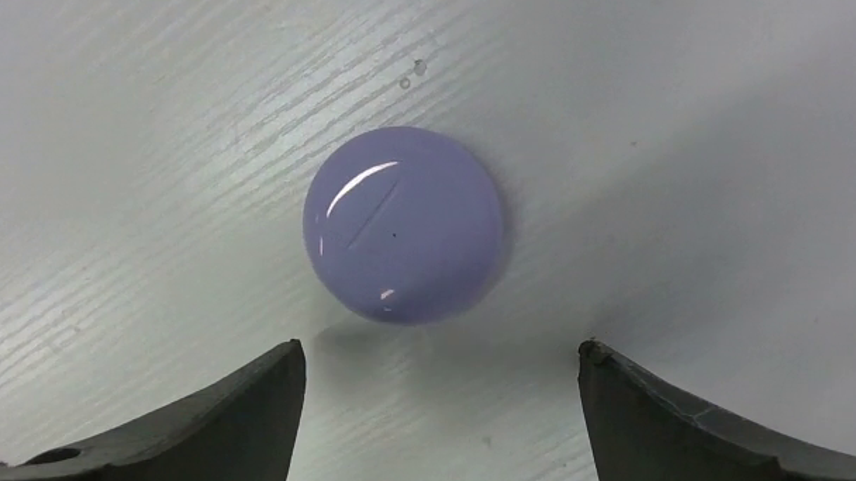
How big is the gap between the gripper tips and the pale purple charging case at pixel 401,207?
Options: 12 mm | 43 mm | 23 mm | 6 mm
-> 43 mm
